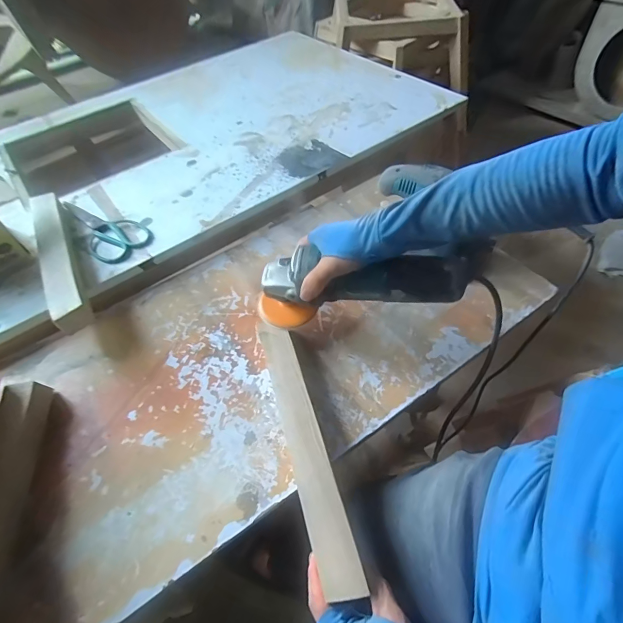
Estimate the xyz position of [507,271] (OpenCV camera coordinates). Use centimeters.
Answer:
(33.5, -6.8, 63.6)

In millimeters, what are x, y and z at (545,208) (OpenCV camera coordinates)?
(224, -98, 355)

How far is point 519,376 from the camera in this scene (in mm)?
1258

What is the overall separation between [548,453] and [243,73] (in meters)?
1.212

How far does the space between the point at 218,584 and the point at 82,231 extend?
34.92 inches

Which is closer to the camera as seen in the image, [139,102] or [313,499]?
[313,499]

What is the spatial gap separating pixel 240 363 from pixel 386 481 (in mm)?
268

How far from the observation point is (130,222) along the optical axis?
721 mm

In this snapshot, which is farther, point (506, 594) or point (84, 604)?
point (84, 604)

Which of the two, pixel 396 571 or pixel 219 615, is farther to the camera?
pixel 219 615

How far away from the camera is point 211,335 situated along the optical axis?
605 millimetres

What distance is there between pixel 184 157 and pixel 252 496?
74.5cm

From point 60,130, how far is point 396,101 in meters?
0.926

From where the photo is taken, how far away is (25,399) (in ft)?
1.654

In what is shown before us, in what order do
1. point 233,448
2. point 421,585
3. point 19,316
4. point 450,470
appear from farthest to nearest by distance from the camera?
point 19,316 > point 233,448 > point 450,470 > point 421,585

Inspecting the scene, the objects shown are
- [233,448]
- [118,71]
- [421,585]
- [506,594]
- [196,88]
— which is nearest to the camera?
[506,594]

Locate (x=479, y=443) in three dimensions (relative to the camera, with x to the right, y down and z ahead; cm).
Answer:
(32.5, 25.5, 72.0)

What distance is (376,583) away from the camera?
0.381m

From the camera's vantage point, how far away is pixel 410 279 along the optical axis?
1.551 ft

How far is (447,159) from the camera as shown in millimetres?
1708

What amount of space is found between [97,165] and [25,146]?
0.195m

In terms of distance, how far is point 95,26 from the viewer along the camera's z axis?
1.741 metres

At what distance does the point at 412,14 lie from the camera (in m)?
1.693
